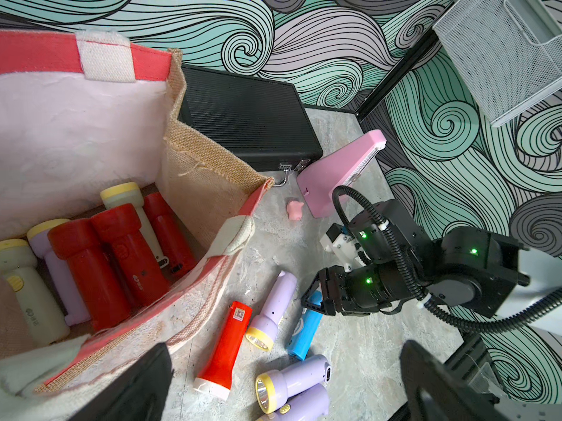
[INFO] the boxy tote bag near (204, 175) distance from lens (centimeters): 24
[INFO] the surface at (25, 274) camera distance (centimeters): 27
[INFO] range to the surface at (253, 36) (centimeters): 52
